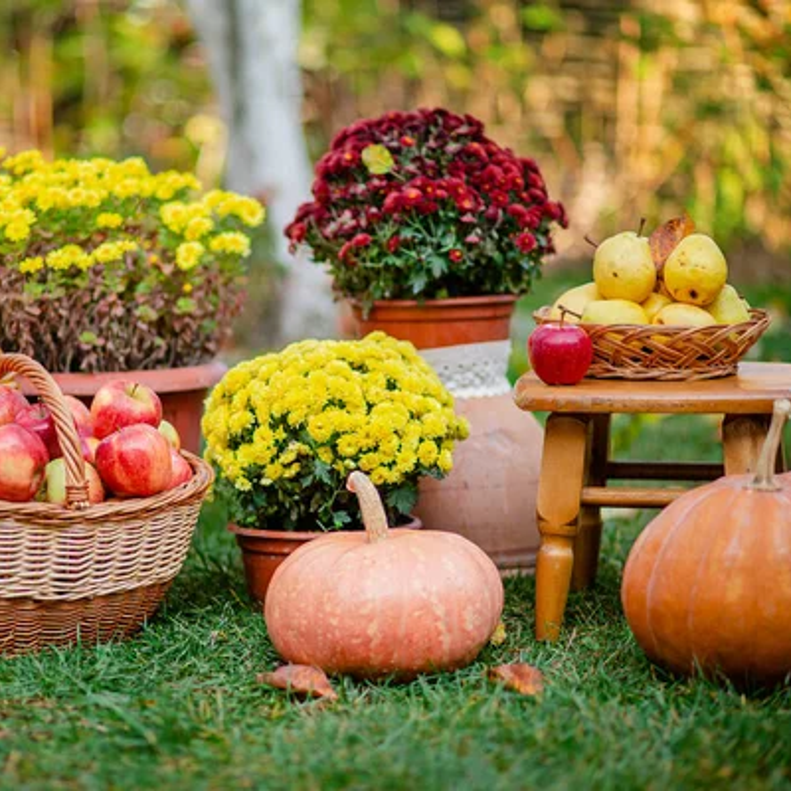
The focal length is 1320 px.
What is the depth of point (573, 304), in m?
3.055
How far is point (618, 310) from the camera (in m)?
2.926
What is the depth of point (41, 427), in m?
2.883
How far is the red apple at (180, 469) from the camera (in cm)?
288.9
